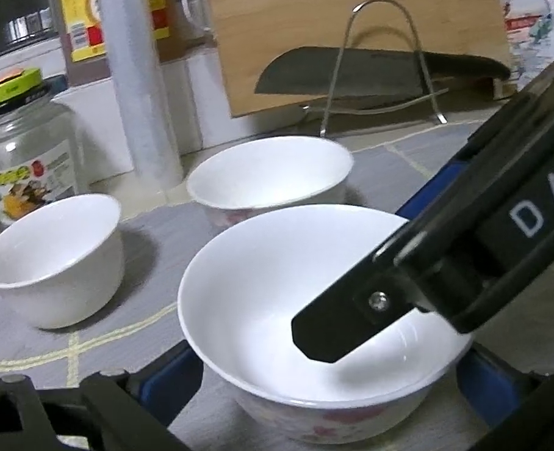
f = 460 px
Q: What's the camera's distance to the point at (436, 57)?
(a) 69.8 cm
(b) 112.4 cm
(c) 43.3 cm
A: c
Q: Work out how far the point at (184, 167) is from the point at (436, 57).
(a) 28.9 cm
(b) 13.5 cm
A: a
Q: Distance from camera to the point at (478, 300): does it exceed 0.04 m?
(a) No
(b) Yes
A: b
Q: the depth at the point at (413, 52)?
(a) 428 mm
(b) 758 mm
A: a
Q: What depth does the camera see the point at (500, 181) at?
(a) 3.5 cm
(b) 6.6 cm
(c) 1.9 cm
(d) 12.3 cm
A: b
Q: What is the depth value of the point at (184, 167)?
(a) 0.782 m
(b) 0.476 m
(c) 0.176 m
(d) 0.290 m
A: b
